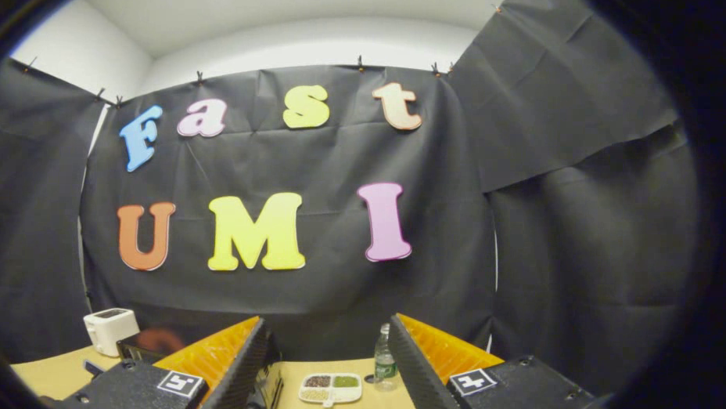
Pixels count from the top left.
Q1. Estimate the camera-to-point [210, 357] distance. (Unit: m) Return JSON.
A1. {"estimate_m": 0.077}

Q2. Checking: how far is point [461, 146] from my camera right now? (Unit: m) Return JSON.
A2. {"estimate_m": 0.997}

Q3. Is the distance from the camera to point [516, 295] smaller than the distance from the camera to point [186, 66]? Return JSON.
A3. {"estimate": true}

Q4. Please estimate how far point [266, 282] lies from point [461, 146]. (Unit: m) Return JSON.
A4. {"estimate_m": 0.976}

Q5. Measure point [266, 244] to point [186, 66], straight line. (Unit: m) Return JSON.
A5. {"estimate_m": 1.237}

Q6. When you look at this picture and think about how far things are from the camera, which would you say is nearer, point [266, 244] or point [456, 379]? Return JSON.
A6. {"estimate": "point [456, 379]"}

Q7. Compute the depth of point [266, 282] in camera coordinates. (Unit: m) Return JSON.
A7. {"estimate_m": 0.790}

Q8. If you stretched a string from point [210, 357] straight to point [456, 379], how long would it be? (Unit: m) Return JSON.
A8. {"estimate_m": 0.105}

